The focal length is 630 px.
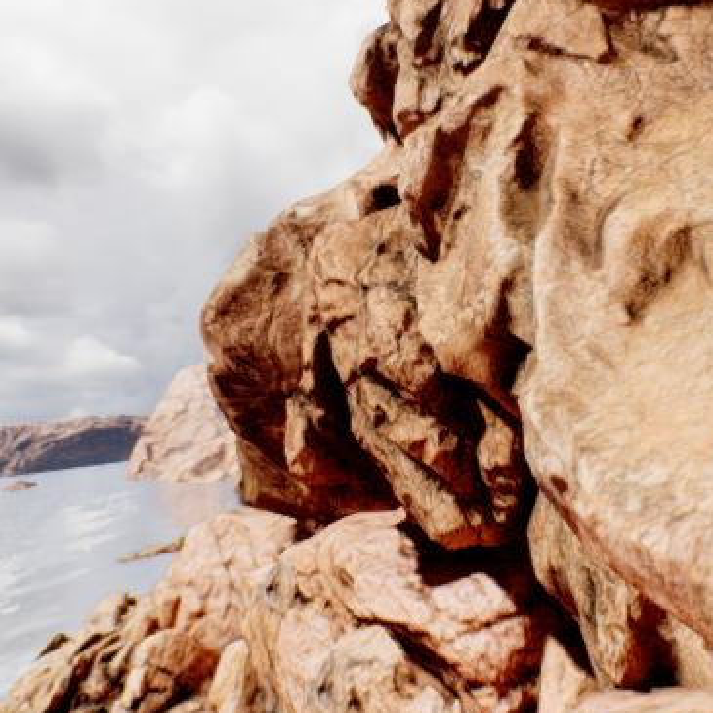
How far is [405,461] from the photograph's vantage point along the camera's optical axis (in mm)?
14593

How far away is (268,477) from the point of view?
33.5 meters

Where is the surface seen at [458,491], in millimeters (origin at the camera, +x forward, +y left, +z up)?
(13497, -2205, -2772)

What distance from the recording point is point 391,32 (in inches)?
908

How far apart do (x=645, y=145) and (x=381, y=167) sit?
15.4 meters

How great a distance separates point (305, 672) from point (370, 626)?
3864 millimetres

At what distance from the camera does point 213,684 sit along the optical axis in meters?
36.7

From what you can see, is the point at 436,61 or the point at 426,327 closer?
the point at 426,327

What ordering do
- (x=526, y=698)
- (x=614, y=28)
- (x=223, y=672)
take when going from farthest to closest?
(x=223, y=672) → (x=526, y=698) → (x=614, y=28)

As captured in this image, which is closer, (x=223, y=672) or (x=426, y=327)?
(x=426, y=327)

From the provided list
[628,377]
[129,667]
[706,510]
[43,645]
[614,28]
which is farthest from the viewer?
[43,645]

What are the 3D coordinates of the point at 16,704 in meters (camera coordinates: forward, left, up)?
(39.05, 17.39, -17.85)

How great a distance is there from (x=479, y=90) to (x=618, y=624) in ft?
31.7

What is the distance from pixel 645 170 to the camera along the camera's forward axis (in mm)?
9207

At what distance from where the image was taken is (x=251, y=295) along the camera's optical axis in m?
29.0

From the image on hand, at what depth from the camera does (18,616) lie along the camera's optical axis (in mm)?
67571

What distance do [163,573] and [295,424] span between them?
214ft

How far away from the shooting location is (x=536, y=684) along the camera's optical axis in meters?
16.5

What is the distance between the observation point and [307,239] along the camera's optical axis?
1047 inches

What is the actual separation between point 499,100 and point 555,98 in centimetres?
107

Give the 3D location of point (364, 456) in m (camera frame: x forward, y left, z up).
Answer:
(17.89, -0.32, -2.63)

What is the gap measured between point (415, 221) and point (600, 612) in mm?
7727

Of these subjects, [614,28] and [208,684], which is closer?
[614,28]
